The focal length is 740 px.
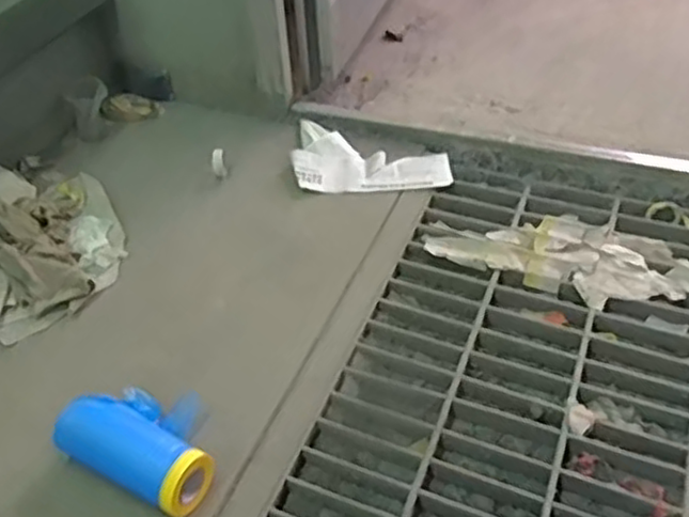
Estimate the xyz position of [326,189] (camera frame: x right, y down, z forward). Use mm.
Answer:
(-27, -102, 1090)

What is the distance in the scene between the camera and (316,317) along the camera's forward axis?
0.92 metres

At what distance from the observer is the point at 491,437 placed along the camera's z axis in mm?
826

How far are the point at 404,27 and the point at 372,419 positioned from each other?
111.2cm

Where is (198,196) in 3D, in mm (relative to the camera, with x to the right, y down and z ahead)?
(-218, -93, 1084)

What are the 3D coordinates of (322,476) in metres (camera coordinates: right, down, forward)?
(-0.024, 0.229, 0.772)

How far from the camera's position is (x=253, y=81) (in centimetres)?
120.1

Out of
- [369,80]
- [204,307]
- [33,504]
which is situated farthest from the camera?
[369,80]

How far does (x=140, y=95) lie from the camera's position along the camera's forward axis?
1253mm

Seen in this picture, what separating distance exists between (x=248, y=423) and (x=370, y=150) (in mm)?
512

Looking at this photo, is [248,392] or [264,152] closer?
[248,392]

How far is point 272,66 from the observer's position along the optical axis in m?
1.17

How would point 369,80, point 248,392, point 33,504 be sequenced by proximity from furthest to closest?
point 369,80 > point 248,392 > point 33,504

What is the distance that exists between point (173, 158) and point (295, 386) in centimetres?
48.6

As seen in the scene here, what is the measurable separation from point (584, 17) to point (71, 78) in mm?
1108

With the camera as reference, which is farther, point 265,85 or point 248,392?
point 265,85

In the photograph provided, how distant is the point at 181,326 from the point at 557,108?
2.432 feet

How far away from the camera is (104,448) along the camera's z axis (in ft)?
2.41

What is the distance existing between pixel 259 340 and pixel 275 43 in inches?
19.65

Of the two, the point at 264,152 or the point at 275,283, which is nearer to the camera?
the point at 275,283

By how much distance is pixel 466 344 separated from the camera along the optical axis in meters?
0.91

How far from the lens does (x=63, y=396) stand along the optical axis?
0.84 meters

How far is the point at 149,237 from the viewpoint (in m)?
1.02
